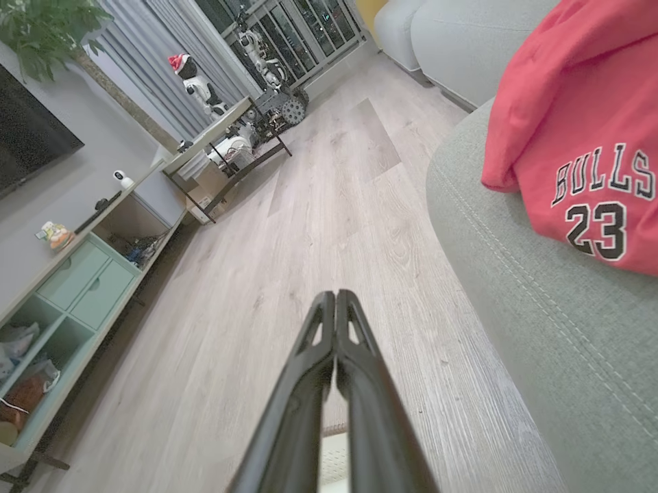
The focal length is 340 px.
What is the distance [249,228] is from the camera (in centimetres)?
182.8

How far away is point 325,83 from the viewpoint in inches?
136.09

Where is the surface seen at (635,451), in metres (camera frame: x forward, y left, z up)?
(0.165, -0.156, -0.104)

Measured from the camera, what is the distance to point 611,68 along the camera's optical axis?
0.632 ft

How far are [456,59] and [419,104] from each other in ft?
2.33

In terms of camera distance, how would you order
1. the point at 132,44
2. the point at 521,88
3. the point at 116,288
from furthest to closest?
the point at 132,44
the point at 116,288
the point at 521,88

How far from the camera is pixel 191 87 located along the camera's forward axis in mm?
3091

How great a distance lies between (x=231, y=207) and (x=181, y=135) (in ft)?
4.79

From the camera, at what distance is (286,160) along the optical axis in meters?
2.38

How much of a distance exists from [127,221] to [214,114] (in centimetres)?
150.3

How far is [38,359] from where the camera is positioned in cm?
139.4

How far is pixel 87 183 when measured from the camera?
7.361 ft

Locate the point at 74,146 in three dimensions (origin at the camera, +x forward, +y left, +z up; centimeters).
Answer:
(221.4, 166.8, 65.4)

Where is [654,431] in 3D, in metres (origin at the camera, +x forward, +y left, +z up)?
(0.160, -0.161, -0.091)

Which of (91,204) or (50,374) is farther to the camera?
(91,204)

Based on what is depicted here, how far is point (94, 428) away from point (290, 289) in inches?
38.73

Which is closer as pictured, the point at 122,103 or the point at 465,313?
the point at 465,313

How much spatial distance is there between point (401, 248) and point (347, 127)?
1.33 metres

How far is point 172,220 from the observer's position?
222.8cm

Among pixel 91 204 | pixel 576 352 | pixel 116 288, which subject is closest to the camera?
pixel 576 352

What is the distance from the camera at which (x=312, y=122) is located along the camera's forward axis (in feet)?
9.05

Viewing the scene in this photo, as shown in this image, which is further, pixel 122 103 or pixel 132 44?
pixel 132 44

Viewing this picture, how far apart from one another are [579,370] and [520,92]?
0.644ft
